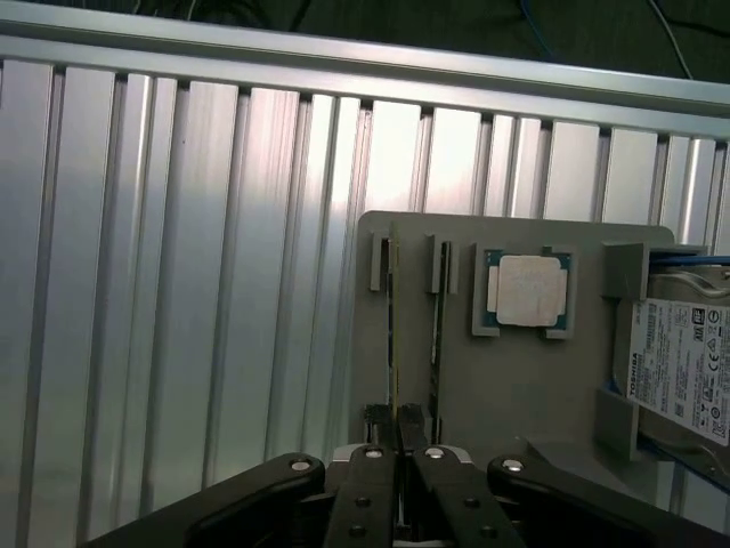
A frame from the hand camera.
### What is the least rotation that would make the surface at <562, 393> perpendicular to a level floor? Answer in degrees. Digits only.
90

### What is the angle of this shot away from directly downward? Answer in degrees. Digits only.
2

